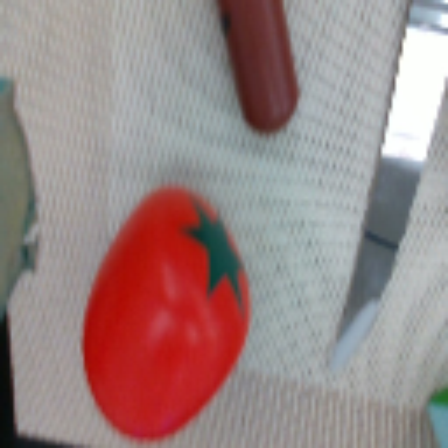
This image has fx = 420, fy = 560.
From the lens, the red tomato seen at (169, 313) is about 12.7 centimetres away.
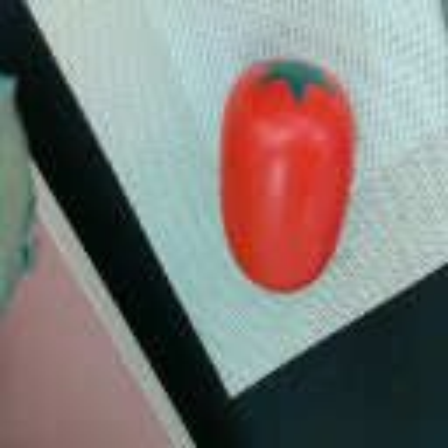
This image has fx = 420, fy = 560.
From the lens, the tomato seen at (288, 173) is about 13.2 centimetres away.
